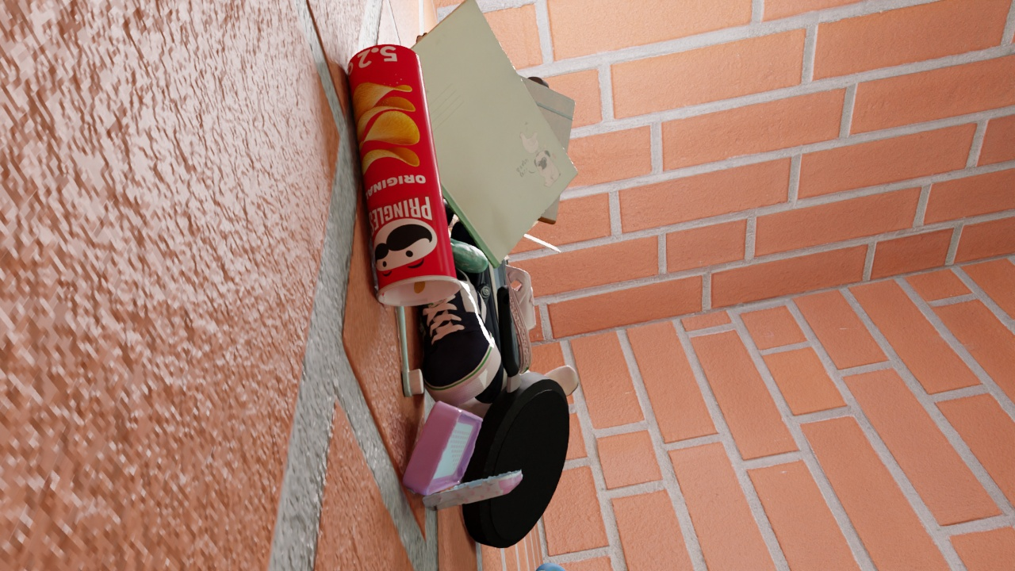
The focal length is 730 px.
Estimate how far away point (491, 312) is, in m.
0.918
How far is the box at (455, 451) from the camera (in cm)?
65.3
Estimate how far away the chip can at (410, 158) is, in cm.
63.3
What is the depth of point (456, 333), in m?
0.738
